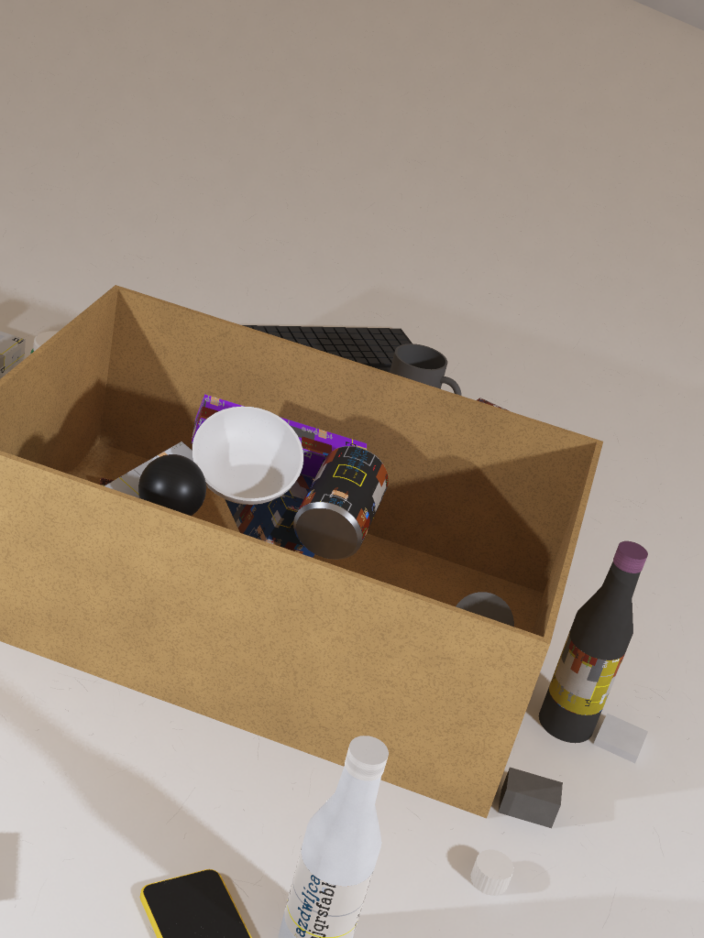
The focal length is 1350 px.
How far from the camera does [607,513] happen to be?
1.82m

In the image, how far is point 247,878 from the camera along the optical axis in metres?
1.17

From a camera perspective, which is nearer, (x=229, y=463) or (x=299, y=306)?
(x=229, y=463)

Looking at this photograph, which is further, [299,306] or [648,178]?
[648,178]

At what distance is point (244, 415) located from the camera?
1430 mm

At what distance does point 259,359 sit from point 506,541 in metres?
0.36

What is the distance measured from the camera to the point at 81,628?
1324 mm

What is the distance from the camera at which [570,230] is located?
2.72 m

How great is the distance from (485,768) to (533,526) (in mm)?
395

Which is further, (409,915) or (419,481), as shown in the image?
(419,481)

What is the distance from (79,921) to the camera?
1101 millimetres

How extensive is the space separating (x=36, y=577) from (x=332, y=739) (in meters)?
0.33

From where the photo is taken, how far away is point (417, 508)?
5.308 feet

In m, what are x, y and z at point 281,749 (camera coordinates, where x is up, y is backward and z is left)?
(-0.275, -1.315, 0.069)

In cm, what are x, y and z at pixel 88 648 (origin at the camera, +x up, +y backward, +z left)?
(-17.8, -133.3, 26.1)

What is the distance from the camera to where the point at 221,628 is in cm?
127.4

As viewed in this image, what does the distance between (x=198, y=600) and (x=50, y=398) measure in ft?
1.18

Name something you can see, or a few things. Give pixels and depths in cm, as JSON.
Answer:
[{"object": "block", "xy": [530, 797], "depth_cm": 128.6}, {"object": "tile", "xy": [621, 737], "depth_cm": 141.9}]
